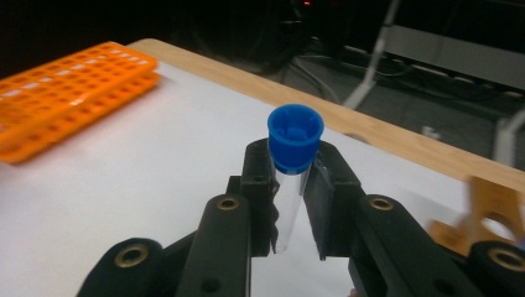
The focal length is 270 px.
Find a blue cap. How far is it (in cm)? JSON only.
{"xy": [296, 125], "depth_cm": 8.2}
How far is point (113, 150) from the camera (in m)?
0.348
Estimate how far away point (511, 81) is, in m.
1.302
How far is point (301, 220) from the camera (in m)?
0.285
